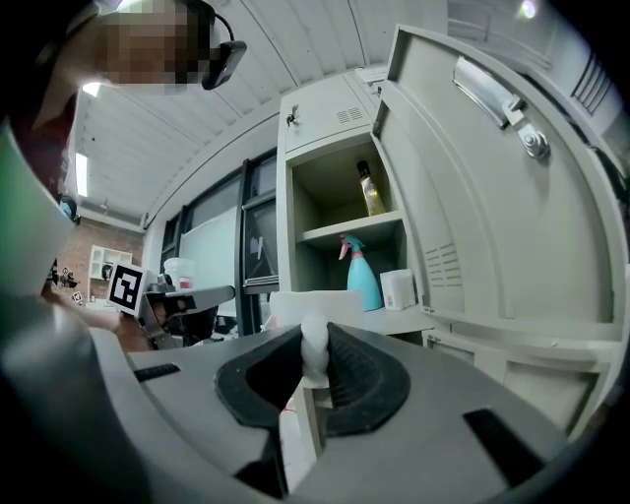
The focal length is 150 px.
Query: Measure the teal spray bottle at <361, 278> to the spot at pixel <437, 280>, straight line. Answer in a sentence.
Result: They're about 179 millimetres apart.
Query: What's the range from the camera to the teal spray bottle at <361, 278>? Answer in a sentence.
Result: I'd say 351 millimetres.
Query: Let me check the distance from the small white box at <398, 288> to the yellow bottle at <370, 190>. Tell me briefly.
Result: Around 262 millimetres.
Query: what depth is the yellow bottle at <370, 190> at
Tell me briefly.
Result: Estimated at 375 millimetres.
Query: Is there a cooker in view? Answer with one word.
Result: No
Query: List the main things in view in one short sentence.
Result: There is an open grey locker, a yellow bottle, a teal spray bottle, a small white container, a black-and-white marker and part of a person.
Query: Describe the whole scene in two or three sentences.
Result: A gripper holding something white is in front of an open light grey metal locker in an indoor room. Inside the locker are a yellow bottle on the upper shelf and a teal spray bottle beside a small white container below. A person is partly visible at the upper left, and a black-and-white square marker can be seen on the left.
